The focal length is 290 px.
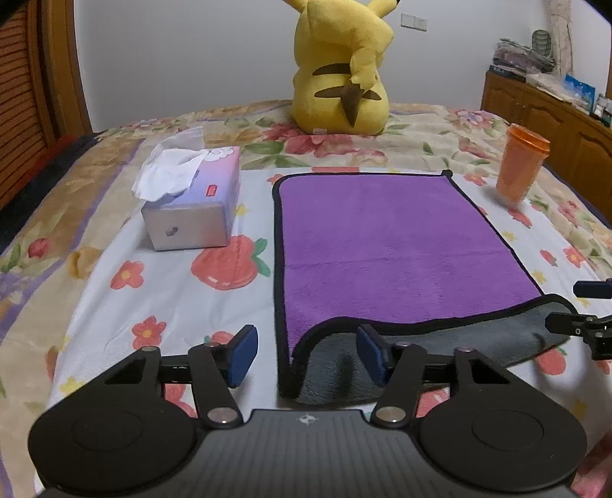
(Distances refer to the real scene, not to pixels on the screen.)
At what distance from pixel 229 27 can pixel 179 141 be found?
131.8cm

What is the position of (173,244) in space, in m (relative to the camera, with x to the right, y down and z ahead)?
(-0.143, -0.021, 0.274)

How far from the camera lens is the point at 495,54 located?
1.150 metres

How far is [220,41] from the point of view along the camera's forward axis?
42.67 inches

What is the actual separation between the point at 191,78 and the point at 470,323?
1.637 metres

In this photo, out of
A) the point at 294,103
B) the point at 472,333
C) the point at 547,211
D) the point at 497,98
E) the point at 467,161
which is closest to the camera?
the point at 472,333

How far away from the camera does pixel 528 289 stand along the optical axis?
24.6 centimetres

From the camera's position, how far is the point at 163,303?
0.228m

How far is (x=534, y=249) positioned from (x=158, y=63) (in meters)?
1.735

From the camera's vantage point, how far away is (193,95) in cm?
126.7

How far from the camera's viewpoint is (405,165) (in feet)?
1.634

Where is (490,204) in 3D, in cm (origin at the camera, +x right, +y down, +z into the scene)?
(29.2, -9.8, 38.3)

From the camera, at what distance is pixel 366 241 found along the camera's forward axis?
292 millimetres

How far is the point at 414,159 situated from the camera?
51.9 cm

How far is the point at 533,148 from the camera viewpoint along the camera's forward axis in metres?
0.295

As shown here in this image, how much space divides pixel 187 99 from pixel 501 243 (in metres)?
1.609

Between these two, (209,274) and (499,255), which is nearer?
(209,274)

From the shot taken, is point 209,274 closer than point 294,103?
Yes

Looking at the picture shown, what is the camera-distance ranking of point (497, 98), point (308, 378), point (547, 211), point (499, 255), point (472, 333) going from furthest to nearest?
1. point (497, 98)
2. point (547, 211)
3. point (499, 255)
4. point (472, 333)
5. point (308, 378)

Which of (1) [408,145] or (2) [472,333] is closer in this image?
(2) [472,333]

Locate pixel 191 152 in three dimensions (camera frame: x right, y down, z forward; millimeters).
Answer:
(-146, -140, 312)

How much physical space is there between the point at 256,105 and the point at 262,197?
0.569 m

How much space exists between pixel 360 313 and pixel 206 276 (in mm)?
143
